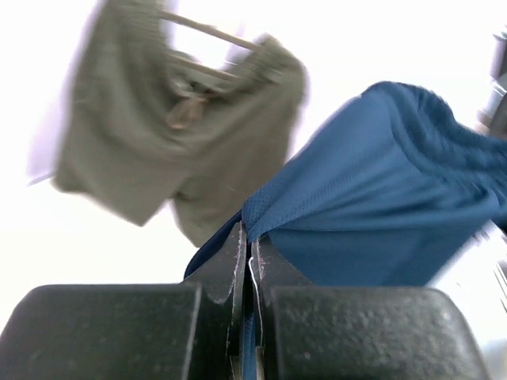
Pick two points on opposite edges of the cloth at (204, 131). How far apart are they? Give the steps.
True size: about 39.1 cm
Edges: (73, 90), (285, 157)
Apparent size = sqrt((285 - 73)^2 + (157 - 90)^2) = 222 px
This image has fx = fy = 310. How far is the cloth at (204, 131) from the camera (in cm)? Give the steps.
Distance from the camera = focal length * true size / apparent size = 310 * 39.1 / 222 = 54.6 cm
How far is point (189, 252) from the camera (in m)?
0.661
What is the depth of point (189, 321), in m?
0.033
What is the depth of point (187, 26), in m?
0.482
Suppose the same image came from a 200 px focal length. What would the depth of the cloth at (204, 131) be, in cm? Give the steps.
Distance from the camera = focal length * true size / apparent size = 200 * 39.1 / 222 = 35.2 cm
